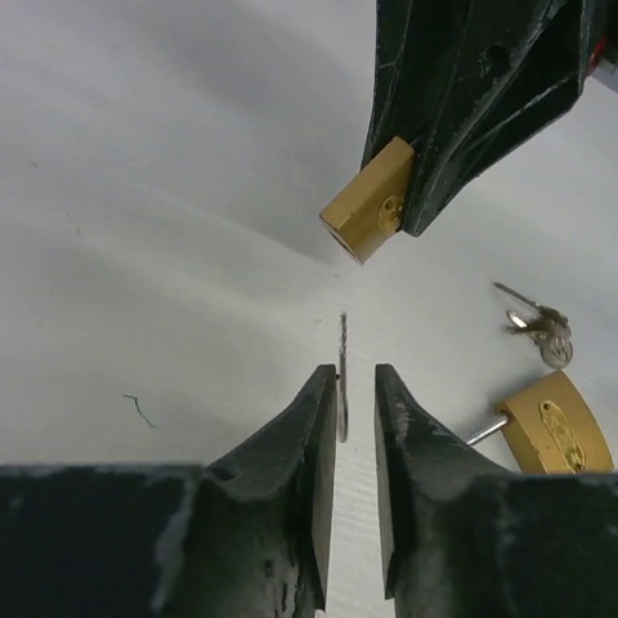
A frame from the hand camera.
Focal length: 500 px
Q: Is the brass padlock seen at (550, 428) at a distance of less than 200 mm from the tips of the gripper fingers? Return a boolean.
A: true
